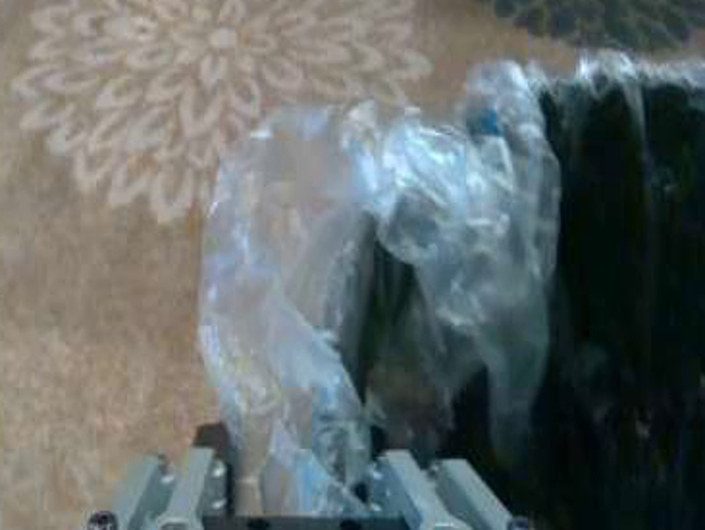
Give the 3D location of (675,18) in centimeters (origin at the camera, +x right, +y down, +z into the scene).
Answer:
(36.8, -21.5, 77.9)

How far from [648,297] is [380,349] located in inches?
4.22

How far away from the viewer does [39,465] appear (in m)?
0.416

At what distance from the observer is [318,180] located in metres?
0.205

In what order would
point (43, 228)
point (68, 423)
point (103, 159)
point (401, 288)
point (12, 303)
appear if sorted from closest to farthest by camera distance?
point (401, 288) → point (68, 423) → point (12, 303) → point (43, 228) → point (103, 159)

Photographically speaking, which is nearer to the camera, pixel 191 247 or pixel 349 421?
pixel 349 421

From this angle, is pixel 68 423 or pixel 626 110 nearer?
pixel 626 110

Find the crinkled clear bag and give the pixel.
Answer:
[366,272]

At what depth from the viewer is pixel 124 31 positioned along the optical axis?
27.00 inches

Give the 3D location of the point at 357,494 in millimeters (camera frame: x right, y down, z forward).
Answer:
(0, 44, 165)

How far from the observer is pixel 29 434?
0.428 m

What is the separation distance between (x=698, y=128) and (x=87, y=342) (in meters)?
0.413

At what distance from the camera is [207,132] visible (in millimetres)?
612

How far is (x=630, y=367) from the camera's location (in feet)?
0.819

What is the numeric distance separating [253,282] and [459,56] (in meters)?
0.560

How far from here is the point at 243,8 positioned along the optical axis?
28.61 inches

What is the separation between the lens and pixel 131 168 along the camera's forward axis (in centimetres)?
57.6

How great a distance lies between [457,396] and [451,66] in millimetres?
529
